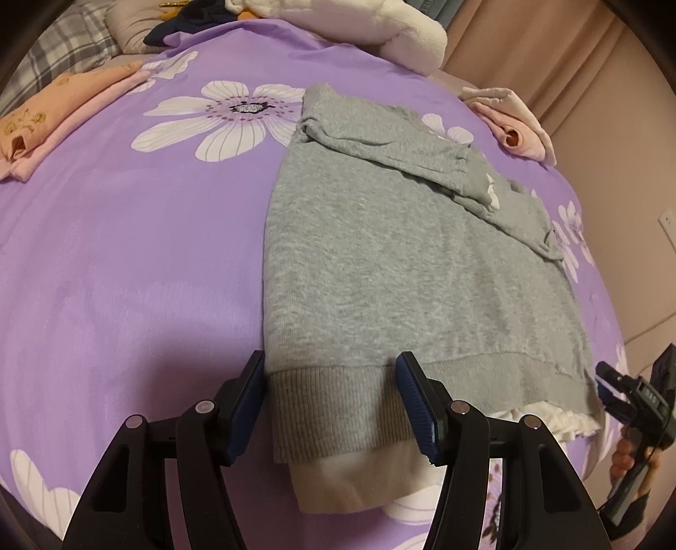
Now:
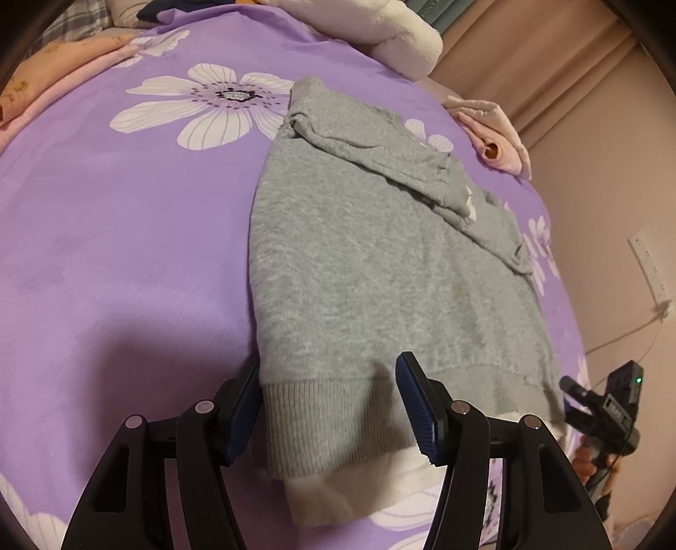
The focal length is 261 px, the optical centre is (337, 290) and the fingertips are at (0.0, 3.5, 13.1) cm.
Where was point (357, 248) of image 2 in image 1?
[372, 241]
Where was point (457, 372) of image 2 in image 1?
[479, 359]
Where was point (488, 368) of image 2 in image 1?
[514, 356]
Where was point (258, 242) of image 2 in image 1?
[271, 241]
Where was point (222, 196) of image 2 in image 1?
[238, 202]
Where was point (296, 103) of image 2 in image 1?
[307, 110]
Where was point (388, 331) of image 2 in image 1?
[403, 318]
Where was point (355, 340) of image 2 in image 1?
[369, 328]
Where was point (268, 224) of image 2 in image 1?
[280, 225]
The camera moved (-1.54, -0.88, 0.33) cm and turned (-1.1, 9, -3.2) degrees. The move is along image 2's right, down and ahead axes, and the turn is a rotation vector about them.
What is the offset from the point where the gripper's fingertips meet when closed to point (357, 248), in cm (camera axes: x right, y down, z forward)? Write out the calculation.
Match in image 1: (372, 241)
Lens distortion: small
Corrected for the turn = (372, 241) rotated by (1.1, -9, 3.2) degrees = (334, 237)
Disparity in x = 334 − 357 = -23 px
Pixels from centre = 334 − 337 = -3 px
Depth = (focal length × move right − pixels from centre × move ahead) ÷ disparity = (261 × (-1.54) − (-3) × 0.33) ÷ (-23) = (-401.94 − (-0.99)) ÷ (-23) = -400.95 ÷ (-23) = 17.4 cm
Right of the camera = (x − centre x) × depth ÷ focal length = (357 − 337) × 17.4 ÷ 261 = 1.3 cm
Down from the camera = (y − centre y) × depth ÷ focal length = (248 − 290) × 17.4 ÷ 261 = -2.8 cm
From the fingertips = (right, down, depth) − fingertips = (1.3, -2.8, 17.4) − (0.0, 3.5, 13.1) = (1.3, -6.3, 4.3) cm
Between the fingers? no
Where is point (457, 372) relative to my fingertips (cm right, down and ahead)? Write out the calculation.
Match in image 1: (479, 359)
Lens distortion: too large to triangulate
Depth ≈ 15.6 cm
Right of the camera ≈ 8.1 cm
Down from the camera ≈ 5.5 cm
From the fingertips = (right, down, depth) − fingertips = (8.1, 5.5, 15.6) − (0.0, 3.5, 13.1) = (8.1, 2.0, 2.5) cm
Between the fingers? no
